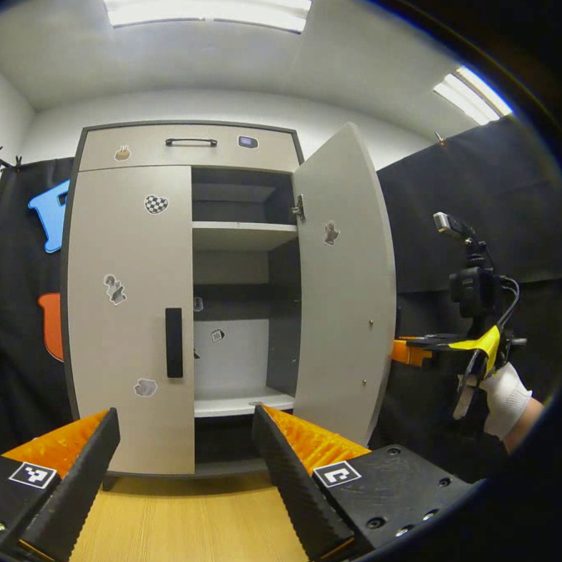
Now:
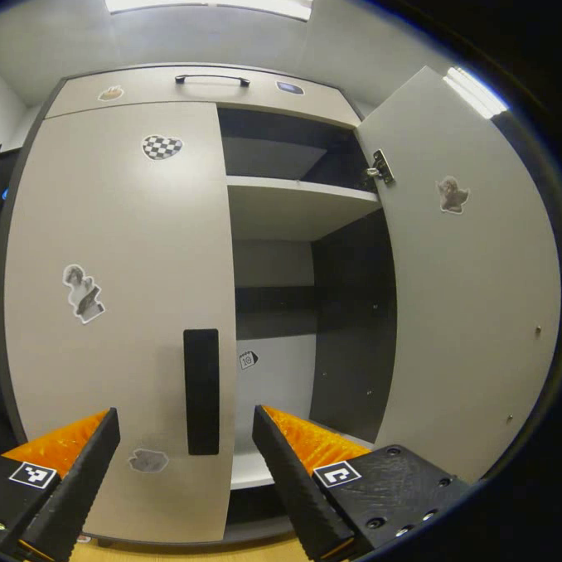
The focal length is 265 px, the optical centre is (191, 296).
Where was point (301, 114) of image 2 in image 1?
[251, 168]
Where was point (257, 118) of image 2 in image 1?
[220, 172]
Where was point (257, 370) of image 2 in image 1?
[224, 343]
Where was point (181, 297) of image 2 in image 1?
[165, 293]
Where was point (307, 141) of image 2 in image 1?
[259, 183]
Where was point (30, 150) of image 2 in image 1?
[72, 199]
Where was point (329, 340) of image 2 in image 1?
[276, 323]
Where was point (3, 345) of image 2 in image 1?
[66, 319]
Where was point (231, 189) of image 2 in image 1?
[195, 231]
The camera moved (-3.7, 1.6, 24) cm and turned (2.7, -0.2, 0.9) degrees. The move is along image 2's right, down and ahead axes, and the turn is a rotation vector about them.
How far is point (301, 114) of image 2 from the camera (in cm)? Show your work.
Match in image 1: (251, 168)
Lens distortion: too large to triangulate
Depth by eye: about 29.0 cm
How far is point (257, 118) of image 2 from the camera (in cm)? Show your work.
Match in image 1: (220, 172)
Lens distortion: too large to triangulate
Depth by eye: about 31.1 cm
